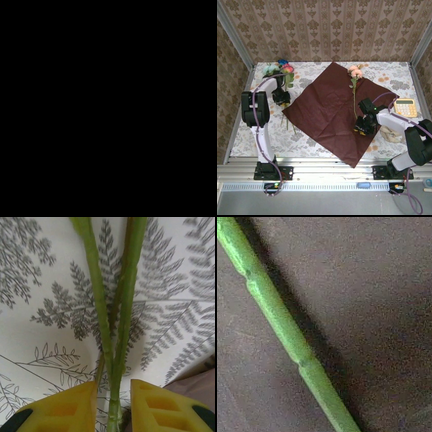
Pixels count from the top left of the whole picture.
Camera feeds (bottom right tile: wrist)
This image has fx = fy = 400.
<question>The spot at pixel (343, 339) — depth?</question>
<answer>About 3.5 in.</answer>
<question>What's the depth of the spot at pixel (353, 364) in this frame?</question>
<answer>About 3.6 in.</answer>
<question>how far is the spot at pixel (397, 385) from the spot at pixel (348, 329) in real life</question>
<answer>About 0.7 in.</answer>
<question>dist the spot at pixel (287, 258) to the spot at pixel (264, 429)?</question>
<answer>About 1.8 in.</answer>
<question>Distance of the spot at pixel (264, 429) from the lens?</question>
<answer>About 4.1 in.</answer>
